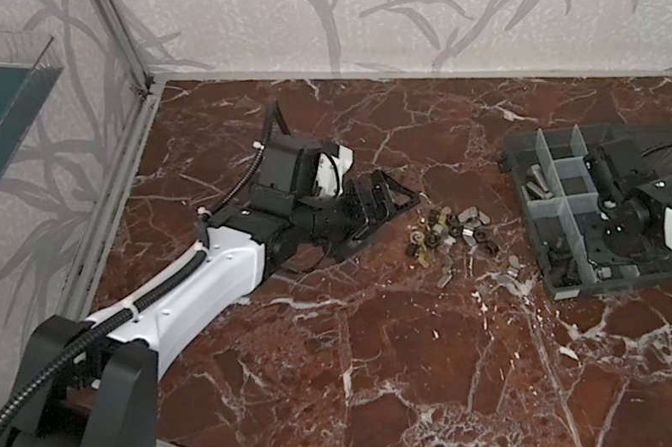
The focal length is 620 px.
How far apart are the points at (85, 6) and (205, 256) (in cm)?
73.3
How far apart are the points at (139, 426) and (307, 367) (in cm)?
45.1
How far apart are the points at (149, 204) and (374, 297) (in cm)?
42.1
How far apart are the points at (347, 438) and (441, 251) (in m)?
0.306
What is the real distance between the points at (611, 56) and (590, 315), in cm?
56.0
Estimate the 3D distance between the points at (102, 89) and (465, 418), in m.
0.858
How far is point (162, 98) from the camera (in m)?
1.220
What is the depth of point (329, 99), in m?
1.213
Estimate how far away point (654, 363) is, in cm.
88.4
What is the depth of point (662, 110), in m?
1.194
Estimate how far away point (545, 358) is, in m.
0.884
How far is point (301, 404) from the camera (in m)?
0.845
